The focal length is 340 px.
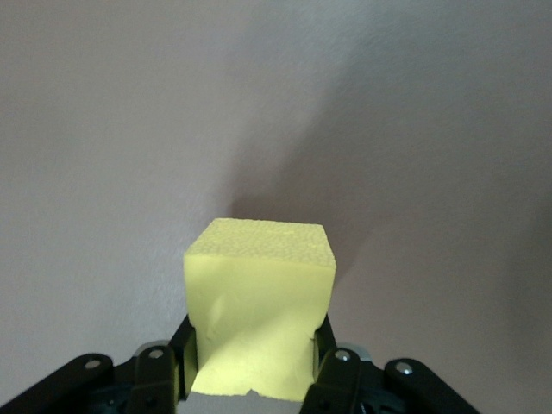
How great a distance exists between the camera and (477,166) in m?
0.20

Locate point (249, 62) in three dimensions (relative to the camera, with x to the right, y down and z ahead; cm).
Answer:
(-1.6, -8.3, 18.7)

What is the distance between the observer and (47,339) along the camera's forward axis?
217mm

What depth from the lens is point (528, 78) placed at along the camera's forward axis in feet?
0.62

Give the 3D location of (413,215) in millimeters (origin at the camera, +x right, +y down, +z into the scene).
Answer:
(81, 3, 201)

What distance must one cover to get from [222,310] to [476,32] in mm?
198

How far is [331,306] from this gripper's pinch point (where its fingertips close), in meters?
0.06

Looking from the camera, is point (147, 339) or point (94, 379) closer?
point (94, 379)

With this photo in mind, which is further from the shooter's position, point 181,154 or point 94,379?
point 181,154

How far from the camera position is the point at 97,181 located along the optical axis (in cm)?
19.9

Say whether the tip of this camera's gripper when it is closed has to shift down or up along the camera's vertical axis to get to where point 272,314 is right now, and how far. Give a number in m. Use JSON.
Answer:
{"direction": "up", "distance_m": 0.022}

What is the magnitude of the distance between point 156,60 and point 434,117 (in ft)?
0.53

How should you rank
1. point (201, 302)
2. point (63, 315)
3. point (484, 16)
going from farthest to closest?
point (63, 315), point (484, 16), point (201, 302)

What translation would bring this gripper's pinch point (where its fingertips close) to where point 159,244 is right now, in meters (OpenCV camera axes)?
(-0.063, -0.041, 0.041)

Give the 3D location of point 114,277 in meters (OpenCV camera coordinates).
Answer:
(-0.104, 0.042, 0.209)

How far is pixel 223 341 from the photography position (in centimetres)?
13.3

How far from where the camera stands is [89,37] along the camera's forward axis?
0.18 meters

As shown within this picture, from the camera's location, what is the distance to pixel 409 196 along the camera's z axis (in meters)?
0.20

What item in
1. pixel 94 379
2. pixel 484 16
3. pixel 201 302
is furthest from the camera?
pixel 484 16

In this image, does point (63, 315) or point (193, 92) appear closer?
point (193, 92)

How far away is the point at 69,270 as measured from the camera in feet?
0.69

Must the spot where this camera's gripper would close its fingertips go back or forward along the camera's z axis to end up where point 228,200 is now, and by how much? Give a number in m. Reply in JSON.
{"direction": "forward", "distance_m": 0.036}

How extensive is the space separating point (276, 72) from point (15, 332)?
234mm

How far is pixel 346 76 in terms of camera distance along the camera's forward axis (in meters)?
0.19

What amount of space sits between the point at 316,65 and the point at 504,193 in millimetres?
135

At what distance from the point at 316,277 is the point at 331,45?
0.13m

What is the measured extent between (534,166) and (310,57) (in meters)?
0.15
